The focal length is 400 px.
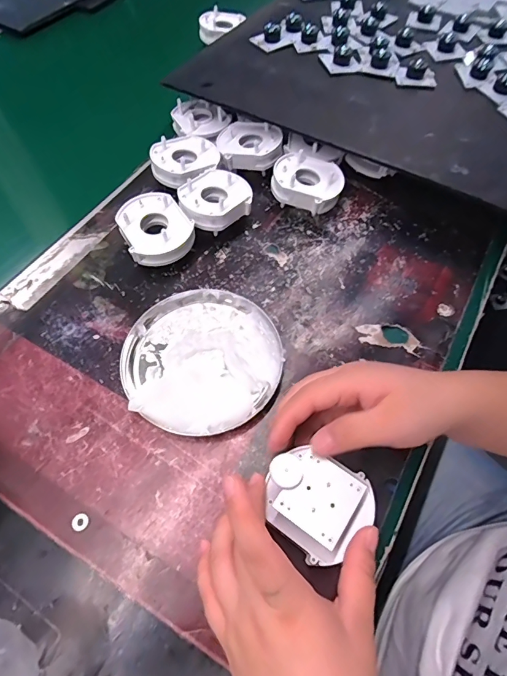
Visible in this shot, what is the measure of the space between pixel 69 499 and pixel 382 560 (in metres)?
0.218

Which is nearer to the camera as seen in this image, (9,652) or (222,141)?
(9,652)

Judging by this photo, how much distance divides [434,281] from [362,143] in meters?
0.153

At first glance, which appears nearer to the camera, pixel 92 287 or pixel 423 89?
pixel 92 287

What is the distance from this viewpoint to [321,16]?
1.792ft

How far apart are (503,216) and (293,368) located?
239mm

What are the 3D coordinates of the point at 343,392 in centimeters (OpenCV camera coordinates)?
(5.7, 3.5, 25.3)

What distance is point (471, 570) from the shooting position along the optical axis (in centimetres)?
31.5

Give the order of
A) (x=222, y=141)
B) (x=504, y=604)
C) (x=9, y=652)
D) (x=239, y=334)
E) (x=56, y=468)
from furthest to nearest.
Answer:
(x=222, y=141)
(x=239, y=334)
(x=56, y=468)
(x=504, y=604)
(x=9, y=652)

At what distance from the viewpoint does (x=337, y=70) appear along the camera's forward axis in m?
0.468

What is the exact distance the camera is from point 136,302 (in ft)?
1.192

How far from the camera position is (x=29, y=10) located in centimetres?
64.1

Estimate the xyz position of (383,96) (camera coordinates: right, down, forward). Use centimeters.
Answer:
(14.4, -26.8, 44.0)

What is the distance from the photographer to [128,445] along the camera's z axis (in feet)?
0.983

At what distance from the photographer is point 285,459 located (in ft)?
0.814

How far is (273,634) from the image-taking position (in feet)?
0.632

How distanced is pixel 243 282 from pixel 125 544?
0.233 meters

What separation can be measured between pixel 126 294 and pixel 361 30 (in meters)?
0.463

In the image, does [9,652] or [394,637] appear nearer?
[9,652]

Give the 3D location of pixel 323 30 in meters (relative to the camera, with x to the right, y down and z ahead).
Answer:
(0.092, -0.401, 0.518)

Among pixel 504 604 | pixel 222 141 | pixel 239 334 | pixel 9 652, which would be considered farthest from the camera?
pixel 222 141

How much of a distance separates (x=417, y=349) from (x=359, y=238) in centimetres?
13.1

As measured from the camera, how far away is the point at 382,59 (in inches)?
18.19
